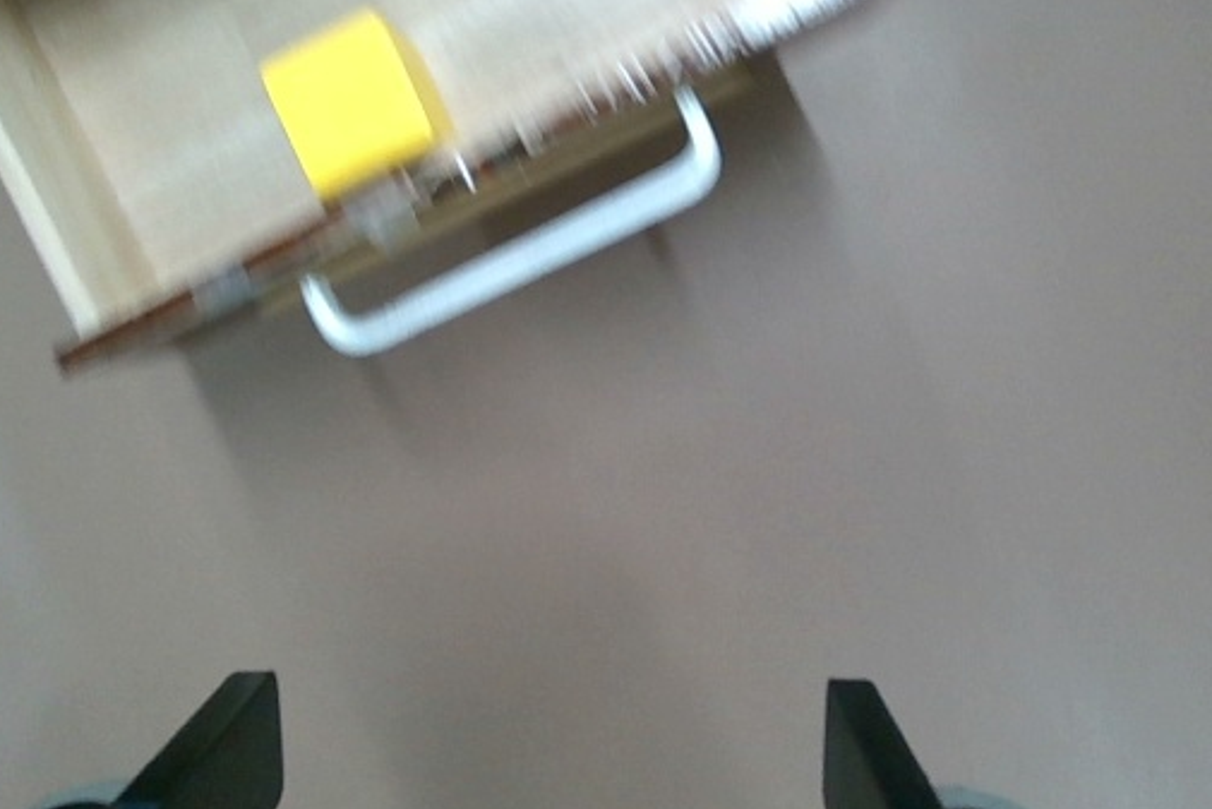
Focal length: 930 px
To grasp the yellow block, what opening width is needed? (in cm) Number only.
5.0

